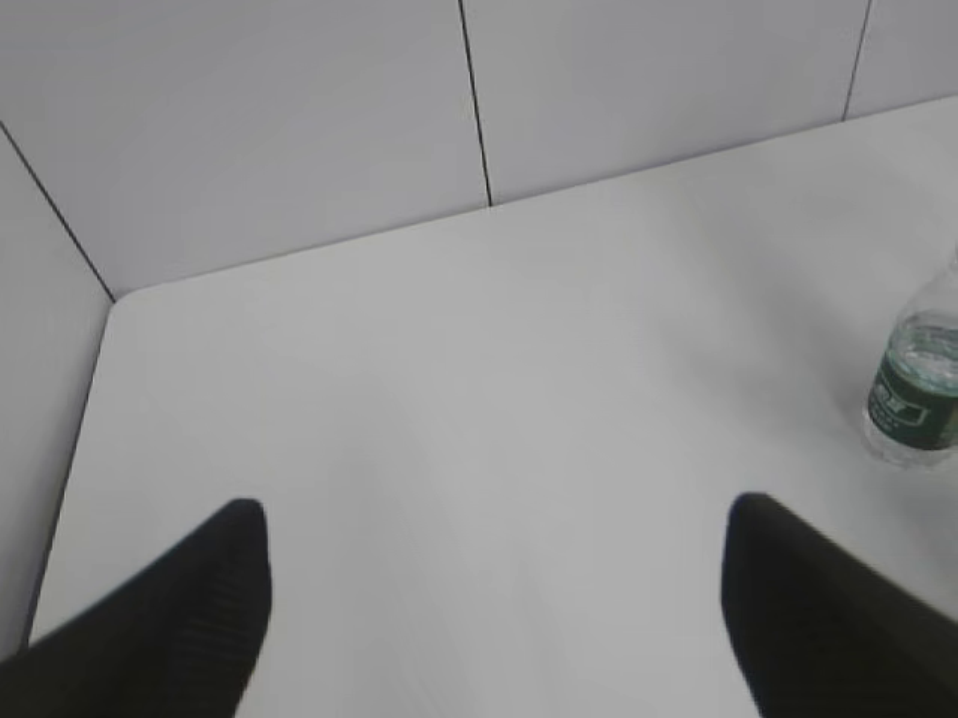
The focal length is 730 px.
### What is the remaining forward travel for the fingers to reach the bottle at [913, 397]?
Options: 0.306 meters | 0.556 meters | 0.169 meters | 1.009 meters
0.306 meters

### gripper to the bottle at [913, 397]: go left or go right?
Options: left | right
right

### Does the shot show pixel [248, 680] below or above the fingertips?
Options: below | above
below

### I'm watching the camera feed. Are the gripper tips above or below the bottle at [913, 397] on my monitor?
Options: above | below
below

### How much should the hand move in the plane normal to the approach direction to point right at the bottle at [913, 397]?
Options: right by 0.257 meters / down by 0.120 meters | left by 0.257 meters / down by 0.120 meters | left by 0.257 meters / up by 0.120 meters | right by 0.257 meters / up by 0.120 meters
right by 0.257 meters / down by 0.120 meters

